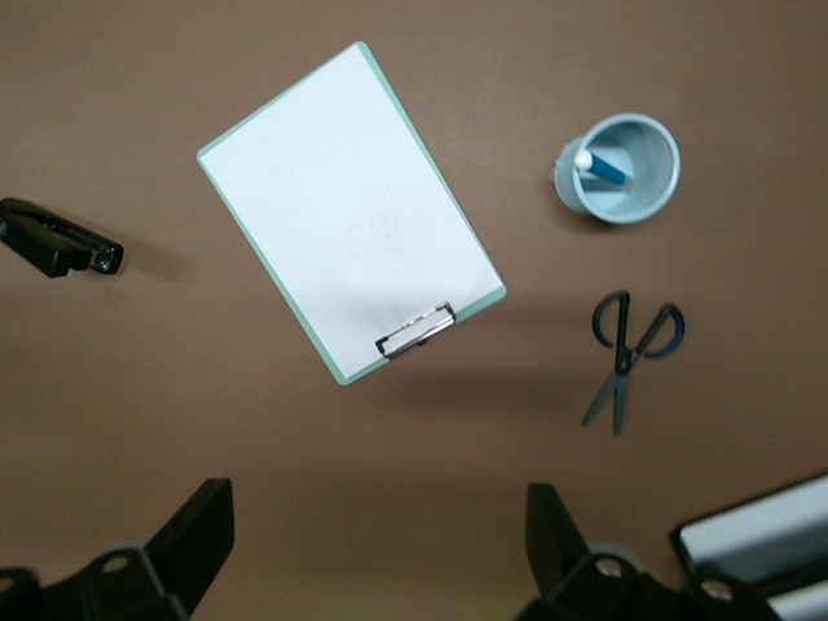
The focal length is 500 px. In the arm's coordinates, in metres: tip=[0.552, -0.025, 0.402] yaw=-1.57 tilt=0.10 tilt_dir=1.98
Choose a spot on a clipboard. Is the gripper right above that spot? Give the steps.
Clipboard: at (338, 194)
Spot straight below the gripper: (436, 310)
Gap right in the image ≈ -0.107 m
Gap up in the image ≈ 0.127 m
Image right, in the arm's axes = (cos(yaw), sin(yaw)) = (cos(-1.57), sin(-1.57)) = (0.001, -1.000)
Image up, in the arm's axes = (-sin(yaw), cos(yaw)) = (1.000, 0.001)
Move = gap right * image right + gap up * image up = -0.107 * (0.001, -1.000) + 0.127 * (1.000, 0.001) = (0.127, 0.107) m
Goal = tip + move = (0.552, -0.025) + (0.127, 0.107) = (0.679, 0.082) m
Distance to move = sqrt(0.127^2 + 0.107^2) = 0.166 m
Lined up (within 0.02 m)? 0.166 >= 0.02, so no
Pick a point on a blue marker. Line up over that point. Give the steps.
Blue marker: at (588, 162)
Spot straight below the gripper: (436, 310)
Gap right in the image ≈ 0.129 m
Gap up in the image ≈ 0.142 m
Image right, in the arm's axes = (cos(yaw), sin(yaw)) = (cos(-1.57), sin(-1.57)) = (0.001, -1.000)
Image up, in the arm's axes = (-sin(yaw), cos(yaw)) = (1.000, 0.001)
Move = gap right * image right + gap up * image up = 0.129 * (0.001, -1.000) + 0.142 * (1.000, 0.001) = (0.142, -0.129) m
Goal = tip + move = (0.552, -0.025) + (0.142, -0.129) = (0.694, -0.154) m
Distance to move = sqrt(0.142^2 + (-0.129)^2) = 0.192 m
Lined up to begin with (within 0.02 m)? 0.192 >= 0.02, so no
